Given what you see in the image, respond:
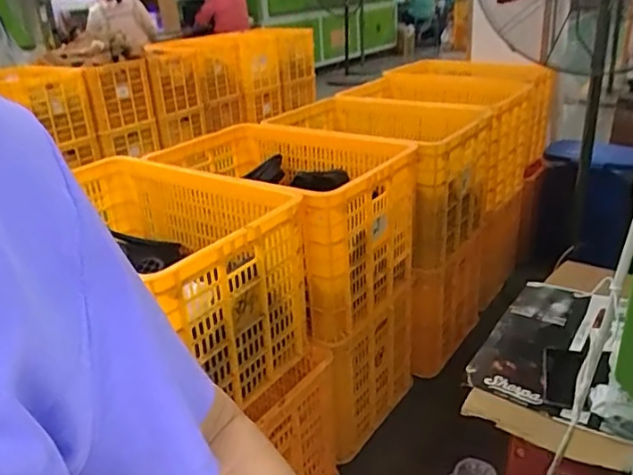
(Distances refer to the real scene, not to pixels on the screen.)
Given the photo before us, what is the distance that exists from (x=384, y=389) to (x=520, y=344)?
0.472m

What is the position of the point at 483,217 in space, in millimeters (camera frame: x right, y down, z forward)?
(598, -72, 2048)

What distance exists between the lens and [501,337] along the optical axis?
1.307 metres

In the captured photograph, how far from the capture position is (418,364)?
185.8 centimetres

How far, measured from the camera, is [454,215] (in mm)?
1759

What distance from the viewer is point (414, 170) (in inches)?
60.53

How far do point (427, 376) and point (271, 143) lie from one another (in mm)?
907

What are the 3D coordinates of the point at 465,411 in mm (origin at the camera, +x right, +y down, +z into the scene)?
(286, 333, 1099)

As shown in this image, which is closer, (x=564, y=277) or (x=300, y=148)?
(x=564, y=277)

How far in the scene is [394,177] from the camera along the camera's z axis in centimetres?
143.3

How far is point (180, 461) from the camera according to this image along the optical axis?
0.259 m

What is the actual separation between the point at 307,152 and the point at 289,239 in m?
0.634

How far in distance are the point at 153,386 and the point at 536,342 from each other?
4.042 ft

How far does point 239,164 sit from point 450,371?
3.194 feet

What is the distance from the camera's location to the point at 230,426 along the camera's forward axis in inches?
13.22

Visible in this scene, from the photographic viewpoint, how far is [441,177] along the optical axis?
159.8 cm

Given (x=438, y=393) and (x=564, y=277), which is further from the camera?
(x=438, y=393)

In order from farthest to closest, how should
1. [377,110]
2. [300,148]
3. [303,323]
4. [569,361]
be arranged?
[377,110] > [300,148] > [303,323] > [569,361]

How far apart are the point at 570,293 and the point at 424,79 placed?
1517 millimetres

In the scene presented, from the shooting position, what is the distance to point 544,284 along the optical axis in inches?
58.62

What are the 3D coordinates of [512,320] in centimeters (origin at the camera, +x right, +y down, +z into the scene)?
(46.9, 19.7, 136.6)

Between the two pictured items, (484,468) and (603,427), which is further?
(484,468)

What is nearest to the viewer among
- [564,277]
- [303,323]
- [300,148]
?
[303,323]
